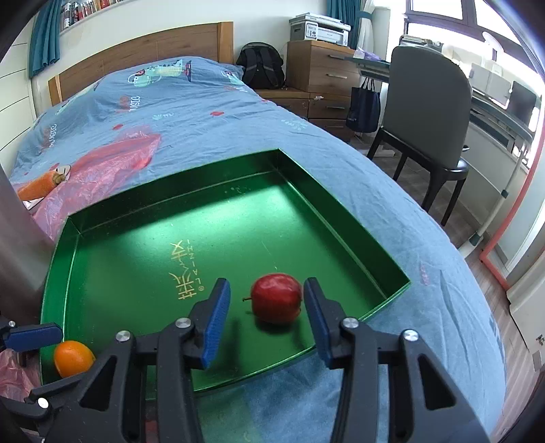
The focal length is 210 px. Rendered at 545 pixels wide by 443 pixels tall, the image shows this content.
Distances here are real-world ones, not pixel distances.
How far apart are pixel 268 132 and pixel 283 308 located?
35.7cm

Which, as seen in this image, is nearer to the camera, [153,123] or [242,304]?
[242,304]

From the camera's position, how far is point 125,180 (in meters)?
0.255

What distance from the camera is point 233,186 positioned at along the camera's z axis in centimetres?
25.1

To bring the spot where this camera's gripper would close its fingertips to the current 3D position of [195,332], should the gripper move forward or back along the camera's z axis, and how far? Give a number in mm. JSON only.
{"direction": "back", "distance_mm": 56}

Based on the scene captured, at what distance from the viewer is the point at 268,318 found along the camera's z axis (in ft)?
0.417

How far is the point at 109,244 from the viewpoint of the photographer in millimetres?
185

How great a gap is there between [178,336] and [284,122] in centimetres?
49.4

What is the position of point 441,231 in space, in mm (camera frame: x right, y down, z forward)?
(238, 4, 210)

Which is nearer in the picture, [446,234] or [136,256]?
[136,256]

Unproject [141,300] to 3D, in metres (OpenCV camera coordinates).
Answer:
(-0.103, 0.060, 0.145)

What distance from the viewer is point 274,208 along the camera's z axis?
0.222 m

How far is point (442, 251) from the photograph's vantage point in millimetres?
172

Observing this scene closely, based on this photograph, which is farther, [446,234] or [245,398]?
[446,234]

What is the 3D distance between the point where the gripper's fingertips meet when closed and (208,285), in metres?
0.056

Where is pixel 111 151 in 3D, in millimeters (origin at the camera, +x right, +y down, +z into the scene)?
(-338, -170, 342)

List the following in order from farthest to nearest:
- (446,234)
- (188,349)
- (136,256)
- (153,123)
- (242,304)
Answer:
1. (153,123)
2. (446,234)
3. (136,256)
4. (242,304)
5. (188,349)

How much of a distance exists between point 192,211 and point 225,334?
139 millimetres

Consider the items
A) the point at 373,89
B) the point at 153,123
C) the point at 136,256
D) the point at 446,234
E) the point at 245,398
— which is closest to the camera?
the point at 245,398

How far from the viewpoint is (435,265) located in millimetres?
154

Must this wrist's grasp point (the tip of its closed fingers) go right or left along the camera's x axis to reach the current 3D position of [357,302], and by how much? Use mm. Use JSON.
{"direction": "right", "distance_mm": 70}

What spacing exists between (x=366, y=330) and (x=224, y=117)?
54.8 cm

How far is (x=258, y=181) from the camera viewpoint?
25.7 cm

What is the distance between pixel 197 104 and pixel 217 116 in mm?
232

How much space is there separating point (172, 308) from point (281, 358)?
0.292 ft

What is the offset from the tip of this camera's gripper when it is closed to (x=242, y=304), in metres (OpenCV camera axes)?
(-0.019, 0.020, 0.018)

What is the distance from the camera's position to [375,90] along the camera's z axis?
1146 millimetres
